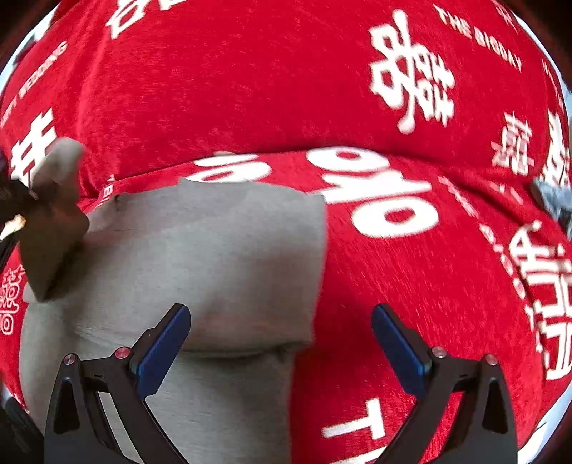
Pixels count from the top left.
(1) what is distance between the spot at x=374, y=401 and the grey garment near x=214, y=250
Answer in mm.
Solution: approx 180 millimeters
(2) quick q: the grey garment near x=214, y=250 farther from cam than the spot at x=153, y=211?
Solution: Nope
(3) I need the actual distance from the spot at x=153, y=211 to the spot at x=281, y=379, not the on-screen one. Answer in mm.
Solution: The distance is about 247 millimeters.
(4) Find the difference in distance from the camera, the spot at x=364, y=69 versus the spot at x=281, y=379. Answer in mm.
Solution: Looks like 97 millimeters.
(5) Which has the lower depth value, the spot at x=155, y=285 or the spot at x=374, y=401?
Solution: That would be the spot at x=374, y=401.
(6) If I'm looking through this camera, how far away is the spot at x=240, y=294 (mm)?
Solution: Maybe 163 millimeters.
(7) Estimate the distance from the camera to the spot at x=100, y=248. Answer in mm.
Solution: It's 213 millimeters away.
